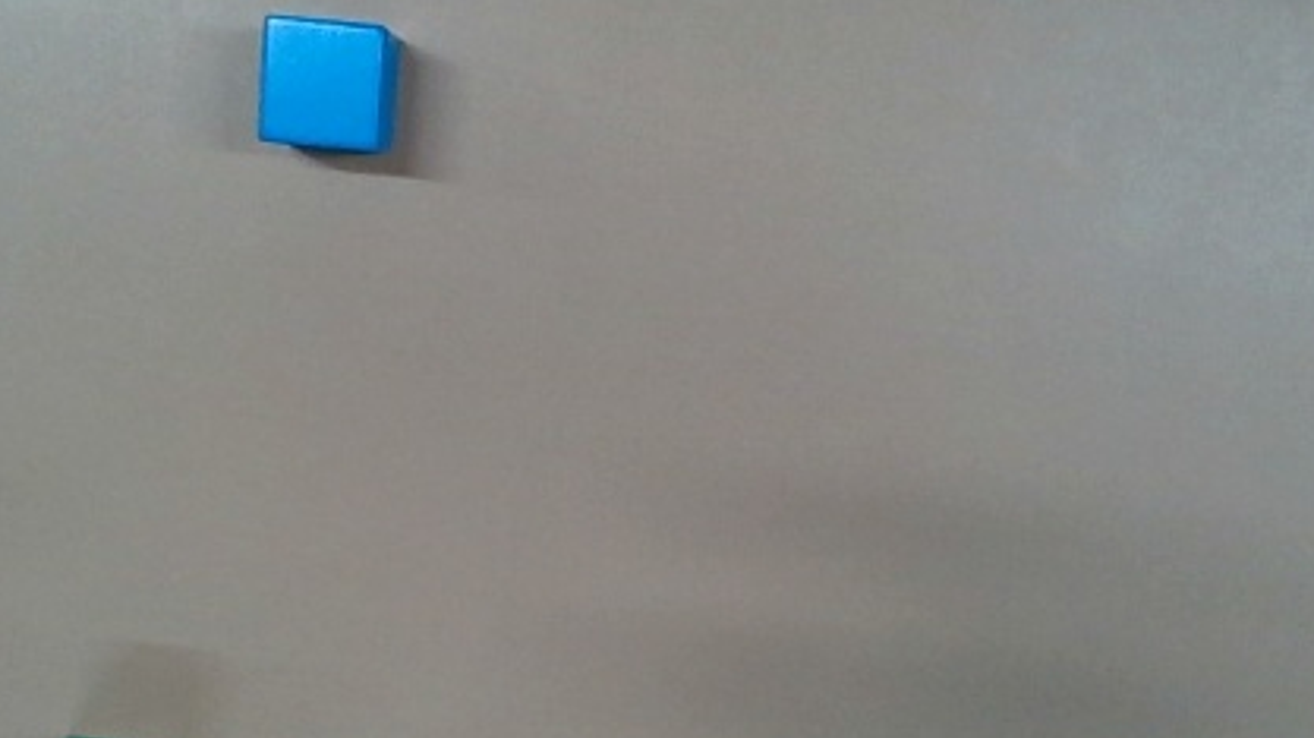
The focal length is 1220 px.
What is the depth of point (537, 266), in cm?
54.7
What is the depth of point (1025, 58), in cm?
53.0
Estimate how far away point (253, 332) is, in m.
0.552
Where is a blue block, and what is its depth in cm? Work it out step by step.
Pixel: (326, 83)
Edge pixels: (261, 78), (399, 92)
Size in the image = sqrt((399 - 261)^2 + (92 - 78)^2) = 139 px
Real size: about 5.5 cm
Depth = focal length * real size / size in the image = 1220 * 5.5 / 139 = 48.3 cm
